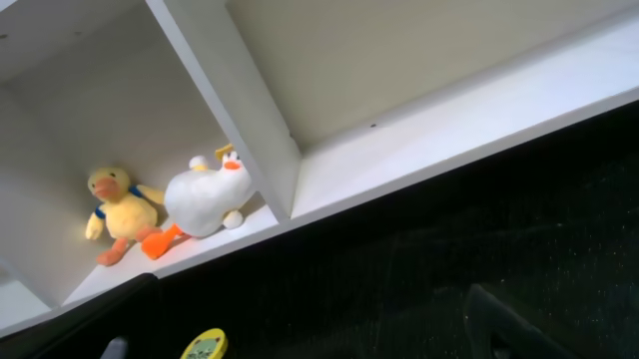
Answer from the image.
Compared with the white plush duck at pixel column 205, row 199, the jaws are further to the right in the image.
To avoid the yellow plush duck at pixel column 118, row 215, the gripper should sidestep right.
